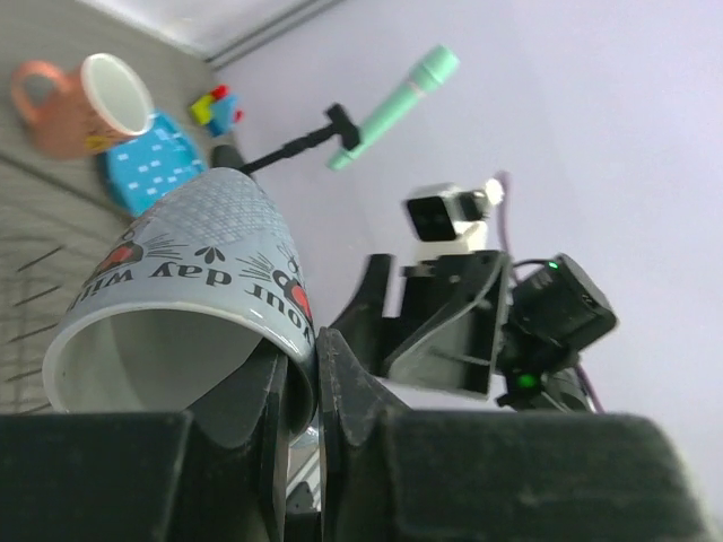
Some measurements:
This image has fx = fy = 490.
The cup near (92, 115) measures 84 mm across.
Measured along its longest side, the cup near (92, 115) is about 123 mm.
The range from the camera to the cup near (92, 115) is 445 mm.
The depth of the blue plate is 638 mm.
